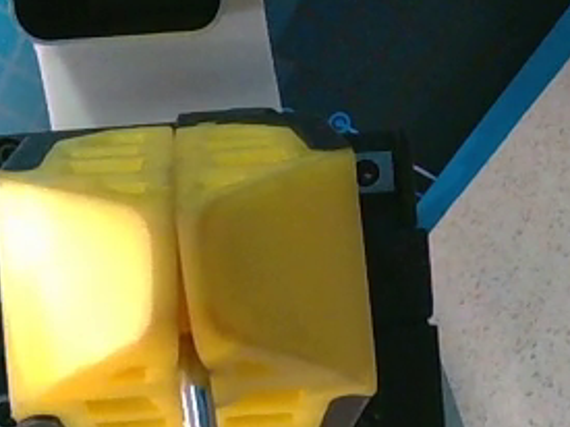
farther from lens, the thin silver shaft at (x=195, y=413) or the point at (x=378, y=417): the point at (x=378, y=417)
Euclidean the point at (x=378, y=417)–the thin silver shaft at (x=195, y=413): 8 cm
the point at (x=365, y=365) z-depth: 10 cm
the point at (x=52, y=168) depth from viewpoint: 11 cm
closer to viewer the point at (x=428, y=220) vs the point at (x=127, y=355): the point at (x=127, y=355)
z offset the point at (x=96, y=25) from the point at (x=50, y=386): 7 cm
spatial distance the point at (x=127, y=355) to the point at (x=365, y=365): 3 cm
